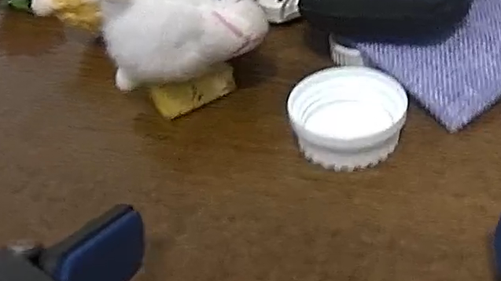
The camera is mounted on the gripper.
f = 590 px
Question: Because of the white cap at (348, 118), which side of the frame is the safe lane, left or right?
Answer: left

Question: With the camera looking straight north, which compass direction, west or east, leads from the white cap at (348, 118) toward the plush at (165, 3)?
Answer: west

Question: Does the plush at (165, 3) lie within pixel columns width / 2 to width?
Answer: no

